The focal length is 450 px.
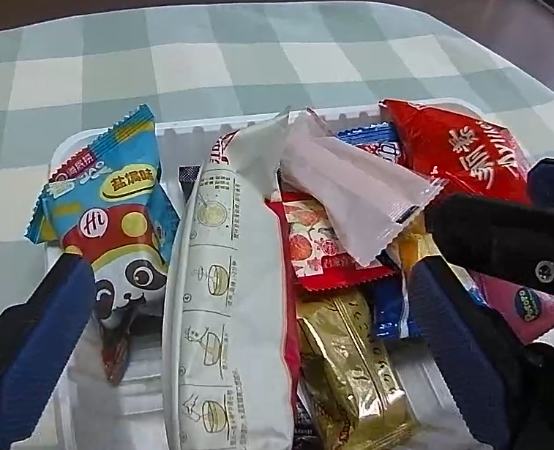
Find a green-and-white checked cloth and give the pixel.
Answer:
(192, 59)

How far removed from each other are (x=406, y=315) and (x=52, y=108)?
25.2 centimetres

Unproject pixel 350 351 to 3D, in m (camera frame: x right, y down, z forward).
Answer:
(0.030, 0.053, 0.180)

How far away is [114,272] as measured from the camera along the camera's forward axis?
0.165m

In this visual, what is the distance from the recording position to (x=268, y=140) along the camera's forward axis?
191 mm

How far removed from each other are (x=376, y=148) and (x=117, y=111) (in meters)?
0.168

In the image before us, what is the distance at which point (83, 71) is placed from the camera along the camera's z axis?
0.298 m

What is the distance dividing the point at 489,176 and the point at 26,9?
1.490 meters

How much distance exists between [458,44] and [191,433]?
421 millimetres

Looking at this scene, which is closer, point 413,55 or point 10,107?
point 10,107

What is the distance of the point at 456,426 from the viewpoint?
19.0cm

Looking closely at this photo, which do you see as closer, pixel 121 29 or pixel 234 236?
pixel 234 236

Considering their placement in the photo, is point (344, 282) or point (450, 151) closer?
point (344, 282)

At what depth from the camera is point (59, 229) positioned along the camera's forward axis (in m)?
0.174

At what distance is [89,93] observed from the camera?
0.939ft

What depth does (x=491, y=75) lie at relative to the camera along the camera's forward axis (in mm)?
381

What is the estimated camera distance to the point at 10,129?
0.843ft

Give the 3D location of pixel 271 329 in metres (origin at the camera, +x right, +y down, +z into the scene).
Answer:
(-0.002, 0.037, 0.156)
